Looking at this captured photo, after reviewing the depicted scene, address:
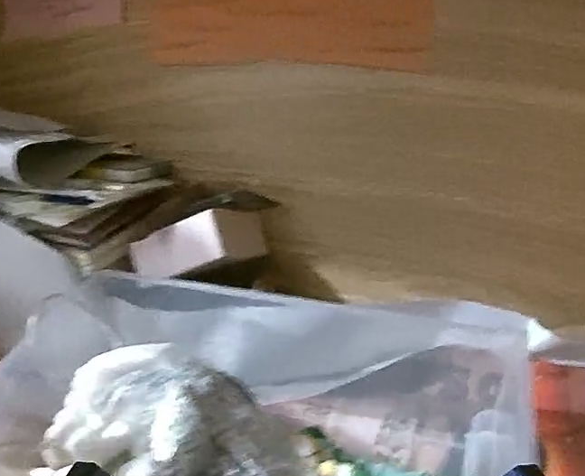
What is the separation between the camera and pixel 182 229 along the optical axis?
0.365 m

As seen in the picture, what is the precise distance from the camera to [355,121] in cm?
36.4

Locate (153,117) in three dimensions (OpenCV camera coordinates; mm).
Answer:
(-108, -97, 426)

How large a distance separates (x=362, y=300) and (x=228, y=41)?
0.698 ft

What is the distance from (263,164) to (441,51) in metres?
0.151

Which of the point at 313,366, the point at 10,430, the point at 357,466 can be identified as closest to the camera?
the point at 357,466

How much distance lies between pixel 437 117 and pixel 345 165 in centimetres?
7.2

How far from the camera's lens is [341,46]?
0.348m

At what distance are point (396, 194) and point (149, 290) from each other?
17.3cm

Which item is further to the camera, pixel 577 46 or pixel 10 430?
pixel 577 46

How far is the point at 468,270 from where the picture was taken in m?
0.367

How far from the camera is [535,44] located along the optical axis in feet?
0.974

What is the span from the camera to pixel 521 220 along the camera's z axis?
1.113 feet

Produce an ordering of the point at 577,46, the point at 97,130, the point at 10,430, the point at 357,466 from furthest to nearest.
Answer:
the point at 97,130 > the point at 577,46 > the point at 10,430 > the point at 357,466

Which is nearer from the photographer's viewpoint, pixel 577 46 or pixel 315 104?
pixel 577 46

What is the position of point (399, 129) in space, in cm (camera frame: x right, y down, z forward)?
(6.8, -7.1, 35.3)

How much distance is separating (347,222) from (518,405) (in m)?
0.198

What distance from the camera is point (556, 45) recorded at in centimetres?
29.1

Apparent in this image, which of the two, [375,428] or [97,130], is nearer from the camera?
[375,428]

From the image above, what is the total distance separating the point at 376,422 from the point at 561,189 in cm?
18.5

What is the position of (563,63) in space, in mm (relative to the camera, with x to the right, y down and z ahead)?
(158, -109, 294)

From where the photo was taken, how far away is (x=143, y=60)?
0.411 metres

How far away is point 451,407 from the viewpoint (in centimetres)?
31.7
